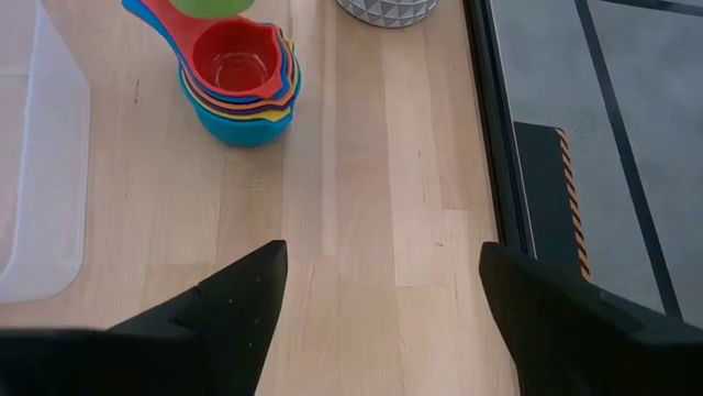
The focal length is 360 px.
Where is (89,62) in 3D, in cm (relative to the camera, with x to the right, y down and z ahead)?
(-21.7, -11.2, 29.3)

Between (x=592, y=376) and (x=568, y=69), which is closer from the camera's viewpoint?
(x=592, y=376)

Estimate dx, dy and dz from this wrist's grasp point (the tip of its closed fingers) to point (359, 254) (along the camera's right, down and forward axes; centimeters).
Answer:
(-0.3, 2.9, 18.1)

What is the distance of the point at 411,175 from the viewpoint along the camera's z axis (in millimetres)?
323

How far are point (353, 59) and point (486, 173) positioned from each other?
0.170 meters

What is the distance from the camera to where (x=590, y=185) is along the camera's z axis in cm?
140.1

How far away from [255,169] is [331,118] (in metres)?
0.084

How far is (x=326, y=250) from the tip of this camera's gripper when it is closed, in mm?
181

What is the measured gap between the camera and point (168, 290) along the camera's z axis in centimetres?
25.3

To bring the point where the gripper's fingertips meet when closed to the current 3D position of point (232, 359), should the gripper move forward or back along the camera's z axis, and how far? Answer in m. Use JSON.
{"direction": "back", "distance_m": 0.040}

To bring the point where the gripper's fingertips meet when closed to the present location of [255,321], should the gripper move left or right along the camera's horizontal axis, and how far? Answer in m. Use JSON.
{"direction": "left", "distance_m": 0.032}

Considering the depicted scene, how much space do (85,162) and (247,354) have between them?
10.58 inches

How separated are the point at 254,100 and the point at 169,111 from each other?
10.2 cm

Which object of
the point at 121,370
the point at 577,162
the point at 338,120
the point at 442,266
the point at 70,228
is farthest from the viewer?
the point at 577,162

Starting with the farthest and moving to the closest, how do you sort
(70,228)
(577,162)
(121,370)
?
(577,162) > (70,228) > (121,370)

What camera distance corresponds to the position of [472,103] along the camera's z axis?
36.4cm

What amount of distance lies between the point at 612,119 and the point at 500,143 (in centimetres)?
158.6

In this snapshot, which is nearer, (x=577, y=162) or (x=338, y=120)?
(x=338, y=120)

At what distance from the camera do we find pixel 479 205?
32.6 centimetres

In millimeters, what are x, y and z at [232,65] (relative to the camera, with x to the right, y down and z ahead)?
(-88, -97, 264)

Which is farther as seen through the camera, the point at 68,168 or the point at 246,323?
the point at 68,168

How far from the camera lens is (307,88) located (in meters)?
0.329

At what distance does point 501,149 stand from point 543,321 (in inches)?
11.43

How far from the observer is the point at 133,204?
26.7 cm

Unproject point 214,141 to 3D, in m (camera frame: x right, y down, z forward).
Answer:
(-0.113, -0.046, 0.295)

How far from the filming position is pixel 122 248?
0.838 ft

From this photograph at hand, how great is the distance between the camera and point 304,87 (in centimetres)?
32.9
